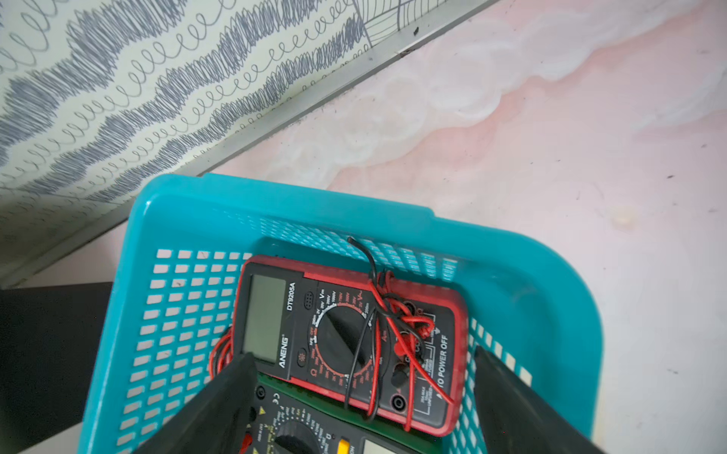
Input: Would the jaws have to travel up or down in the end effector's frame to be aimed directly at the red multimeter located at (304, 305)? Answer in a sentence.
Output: Shift down.
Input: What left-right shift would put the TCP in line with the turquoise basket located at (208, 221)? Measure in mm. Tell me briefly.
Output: Close to 122 millimetres left.
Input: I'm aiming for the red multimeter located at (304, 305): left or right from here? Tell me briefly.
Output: Hmm, left.
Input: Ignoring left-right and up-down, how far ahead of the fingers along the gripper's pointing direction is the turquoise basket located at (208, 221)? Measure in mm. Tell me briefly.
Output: About 118 millimetres along the axis.
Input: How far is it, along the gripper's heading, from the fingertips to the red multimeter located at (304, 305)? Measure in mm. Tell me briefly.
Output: 89 millimetres from the fingertips.
